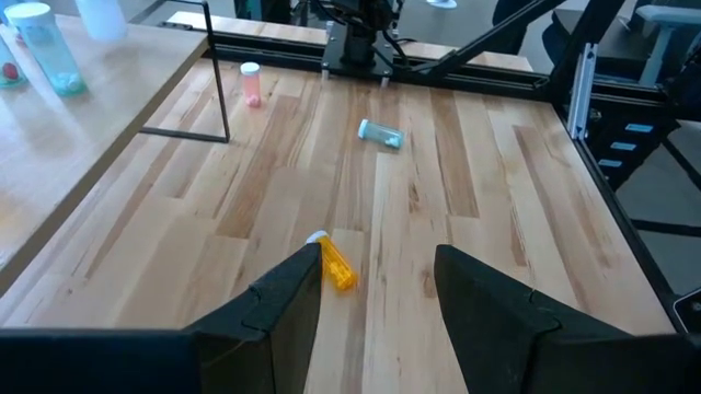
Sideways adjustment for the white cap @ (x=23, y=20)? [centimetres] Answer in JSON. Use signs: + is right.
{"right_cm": -23.6}
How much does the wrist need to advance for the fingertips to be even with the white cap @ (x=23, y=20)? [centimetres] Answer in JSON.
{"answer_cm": 17.1}
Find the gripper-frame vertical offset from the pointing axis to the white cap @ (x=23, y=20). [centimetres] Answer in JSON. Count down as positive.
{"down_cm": -8.9}
